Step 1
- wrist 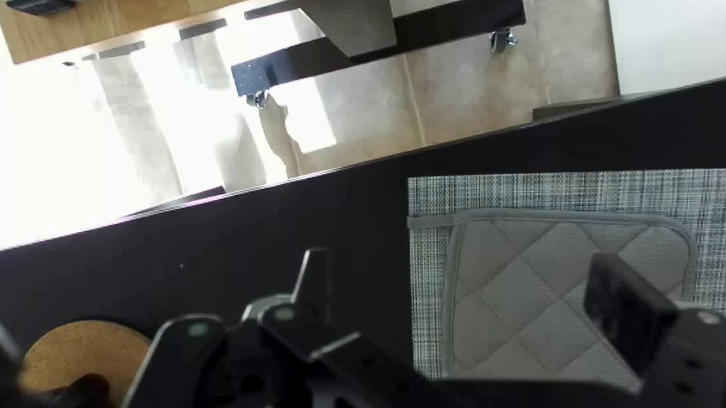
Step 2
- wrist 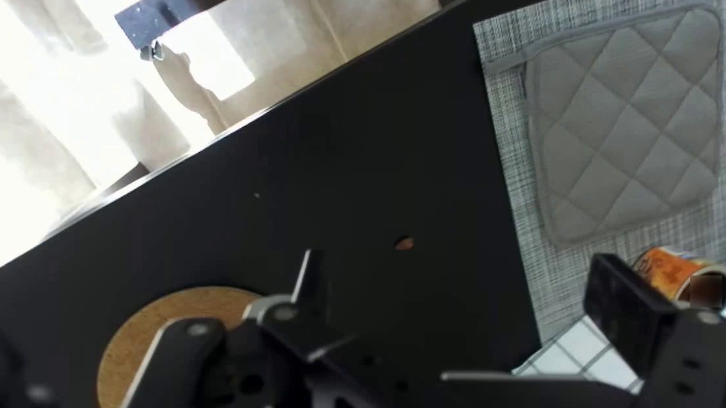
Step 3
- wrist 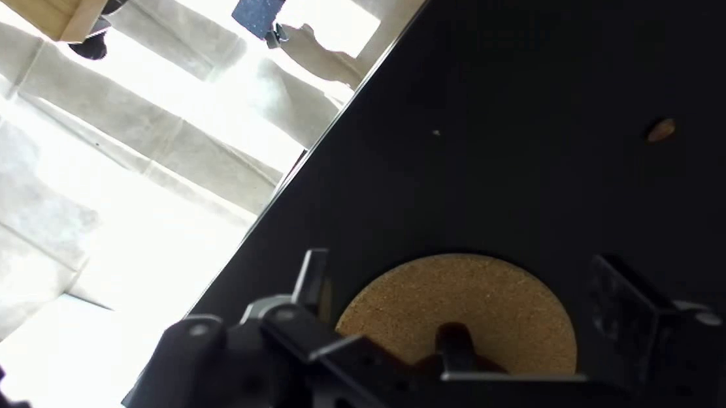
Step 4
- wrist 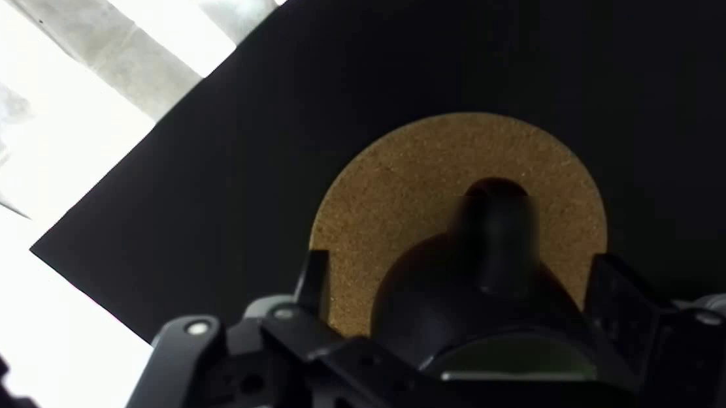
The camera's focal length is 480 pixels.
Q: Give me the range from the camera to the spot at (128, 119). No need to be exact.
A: 1011 millimeters.
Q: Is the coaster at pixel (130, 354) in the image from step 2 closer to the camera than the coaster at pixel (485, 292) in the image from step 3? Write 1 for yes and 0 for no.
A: 0
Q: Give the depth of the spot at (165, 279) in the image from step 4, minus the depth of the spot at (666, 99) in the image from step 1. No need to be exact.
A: -91 millimeters.
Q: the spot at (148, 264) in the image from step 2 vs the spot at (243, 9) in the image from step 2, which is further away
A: The spot at (243, 9) in the image from step 2.
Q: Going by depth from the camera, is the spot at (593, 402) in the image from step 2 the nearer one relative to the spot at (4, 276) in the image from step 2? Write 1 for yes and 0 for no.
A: 1
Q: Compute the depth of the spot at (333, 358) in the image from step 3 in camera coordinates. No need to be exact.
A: 91 millimeters.
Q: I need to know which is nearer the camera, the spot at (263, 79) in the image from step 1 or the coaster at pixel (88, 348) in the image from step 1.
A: The coaster at pixel (88, 348) in the image from step 1.
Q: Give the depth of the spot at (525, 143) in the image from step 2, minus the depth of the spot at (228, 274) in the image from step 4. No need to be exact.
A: 145 millimeters.
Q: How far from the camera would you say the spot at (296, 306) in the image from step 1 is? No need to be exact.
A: 120 millimeters.
